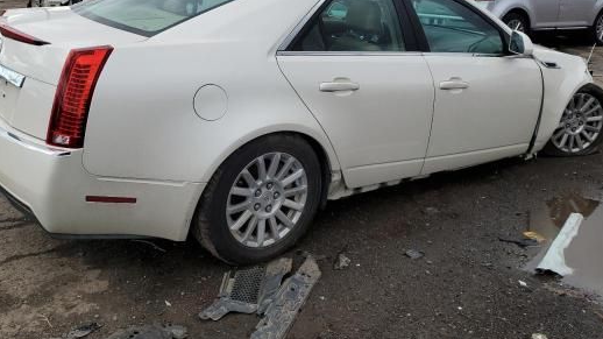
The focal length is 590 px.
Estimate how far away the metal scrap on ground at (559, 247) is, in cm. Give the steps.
Opposite edges: (572, 212), (557, 275)
Physical span ≈ 38.6 cm
Apparent span = sqrt((572 - 557)^2 + (275 - 212)^2) = 65 px
Depth = focal length * physical span / apparent span = 590 * 38.6 / 65 = 350.4 cm
